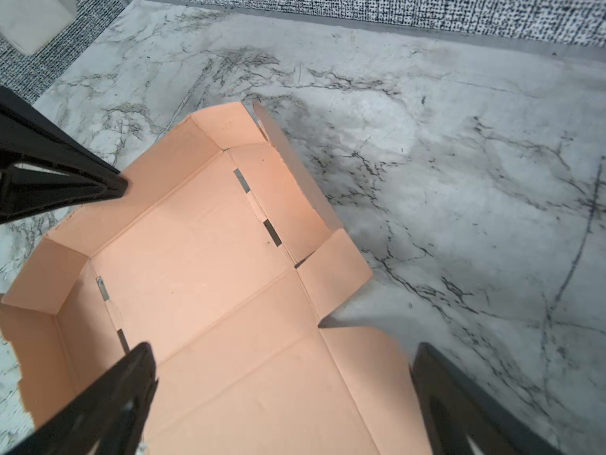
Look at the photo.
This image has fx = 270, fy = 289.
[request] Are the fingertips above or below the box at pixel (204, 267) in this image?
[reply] below
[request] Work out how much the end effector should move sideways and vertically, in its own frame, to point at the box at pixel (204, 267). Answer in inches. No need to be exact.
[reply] 3in to the left / 2in down
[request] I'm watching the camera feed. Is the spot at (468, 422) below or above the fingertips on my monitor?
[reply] below
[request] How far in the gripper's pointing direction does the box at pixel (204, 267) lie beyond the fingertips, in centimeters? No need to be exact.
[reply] 11cm
